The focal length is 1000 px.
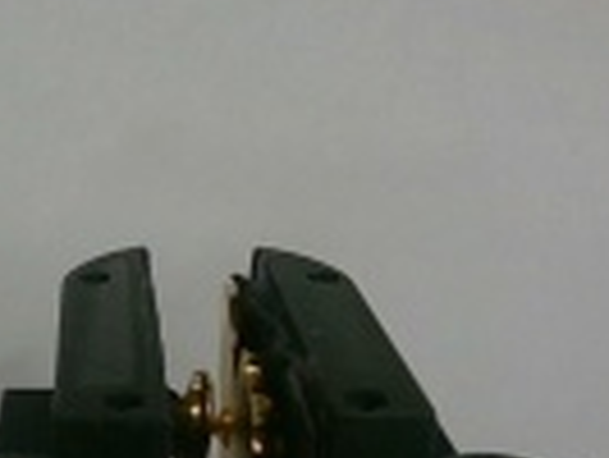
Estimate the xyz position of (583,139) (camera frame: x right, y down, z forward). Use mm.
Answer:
(51, -16, 202)

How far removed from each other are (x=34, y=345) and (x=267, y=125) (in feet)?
0.20

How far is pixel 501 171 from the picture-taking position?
7.56 inches

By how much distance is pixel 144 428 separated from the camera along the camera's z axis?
2.98 inches

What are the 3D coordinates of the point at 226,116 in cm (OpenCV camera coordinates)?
(-1.5, -2.0, 18.5)

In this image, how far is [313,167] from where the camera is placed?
0.600 feet

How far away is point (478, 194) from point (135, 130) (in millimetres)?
62

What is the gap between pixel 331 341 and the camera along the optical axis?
8.8 cm

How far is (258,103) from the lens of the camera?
0.619ft

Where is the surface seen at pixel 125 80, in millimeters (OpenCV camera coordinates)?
(-34, -28, 185)

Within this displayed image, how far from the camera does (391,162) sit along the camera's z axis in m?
0.19

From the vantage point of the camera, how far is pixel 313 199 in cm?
17.9

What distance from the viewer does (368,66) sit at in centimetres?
20.0

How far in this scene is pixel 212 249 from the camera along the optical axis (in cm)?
16.8
